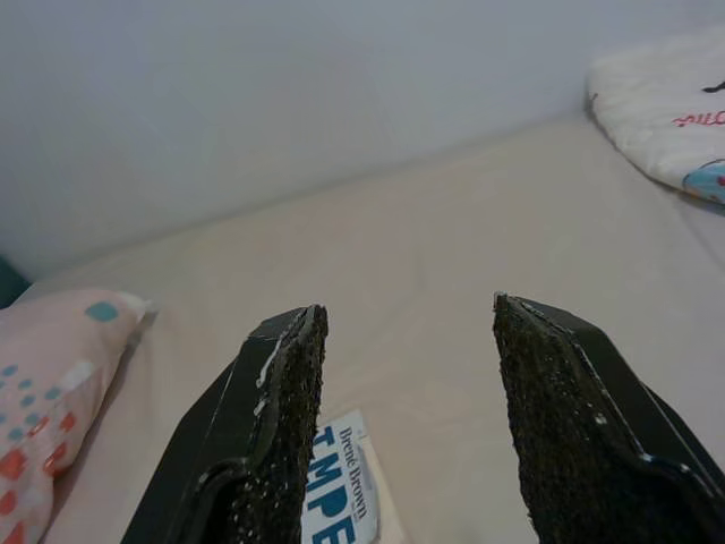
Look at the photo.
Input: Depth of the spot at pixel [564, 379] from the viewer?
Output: 7.3 cm.
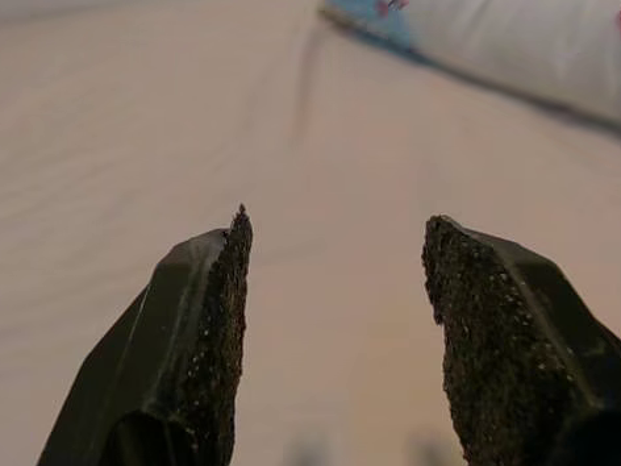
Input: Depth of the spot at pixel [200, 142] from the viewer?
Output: 39.1 cm.
